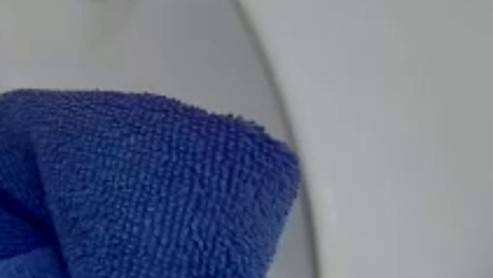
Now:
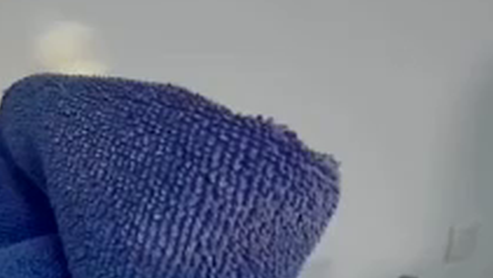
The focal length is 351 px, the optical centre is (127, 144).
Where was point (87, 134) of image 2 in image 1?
moved
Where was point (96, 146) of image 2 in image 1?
moved
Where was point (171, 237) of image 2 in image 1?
moved
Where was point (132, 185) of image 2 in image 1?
moved
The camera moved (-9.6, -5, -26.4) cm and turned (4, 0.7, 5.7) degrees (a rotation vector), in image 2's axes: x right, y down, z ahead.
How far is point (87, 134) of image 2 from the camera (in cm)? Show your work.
In image 1: it moved, so can't triangulate
Depth ≈ 8.9 cm
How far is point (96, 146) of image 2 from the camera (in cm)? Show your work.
In image 1: it moved, so can't triangulate
Depth ≈ 8.7 cm
